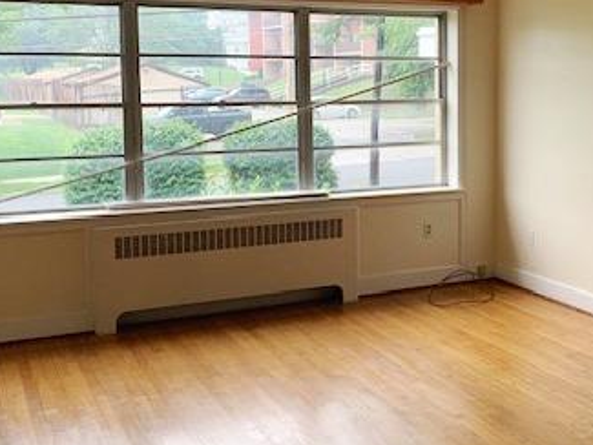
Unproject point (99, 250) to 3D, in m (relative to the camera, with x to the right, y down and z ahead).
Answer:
(-1.08, 0.15, 4.79)

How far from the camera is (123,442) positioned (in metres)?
3.47

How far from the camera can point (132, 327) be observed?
16.3 feet

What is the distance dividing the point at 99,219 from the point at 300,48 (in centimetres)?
160

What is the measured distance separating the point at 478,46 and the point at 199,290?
8.14 feet

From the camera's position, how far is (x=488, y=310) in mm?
5071

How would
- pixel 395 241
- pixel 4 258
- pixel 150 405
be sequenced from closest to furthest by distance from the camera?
pixel 150 405
pixel 4 258
pixel 395 241

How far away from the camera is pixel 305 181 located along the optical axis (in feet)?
17.6

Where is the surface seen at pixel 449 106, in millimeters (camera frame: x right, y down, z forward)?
(1062, -802, 5618)

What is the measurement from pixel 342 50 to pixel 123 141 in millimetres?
1510

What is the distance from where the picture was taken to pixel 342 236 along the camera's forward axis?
209 inches

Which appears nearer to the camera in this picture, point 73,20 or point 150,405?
point 150,405

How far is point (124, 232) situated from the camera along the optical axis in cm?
483

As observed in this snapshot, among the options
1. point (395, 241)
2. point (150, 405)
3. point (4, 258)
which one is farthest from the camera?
point (395, 241)

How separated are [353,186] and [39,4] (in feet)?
7.22

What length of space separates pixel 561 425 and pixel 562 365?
738mm

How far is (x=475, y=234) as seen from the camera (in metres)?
5.76

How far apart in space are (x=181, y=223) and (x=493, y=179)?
2.22 meters

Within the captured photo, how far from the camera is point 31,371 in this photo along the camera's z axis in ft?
14.2

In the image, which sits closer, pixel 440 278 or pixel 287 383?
pixel 287 383

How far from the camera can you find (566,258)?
5.12 meters

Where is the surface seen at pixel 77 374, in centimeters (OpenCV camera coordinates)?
(-104, 72, 425)

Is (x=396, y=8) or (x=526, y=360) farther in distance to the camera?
(x=396, y=8)
